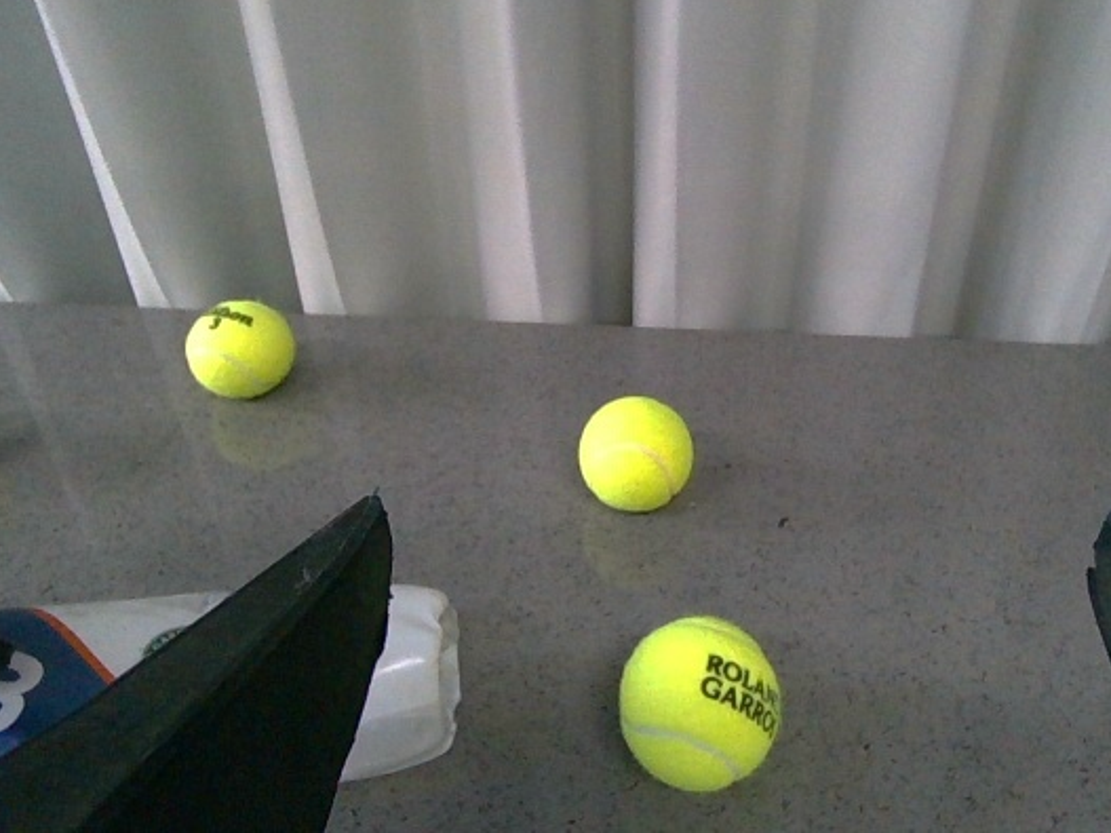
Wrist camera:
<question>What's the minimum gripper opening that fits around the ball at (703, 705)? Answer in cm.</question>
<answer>~6.7 centimetres</answer>
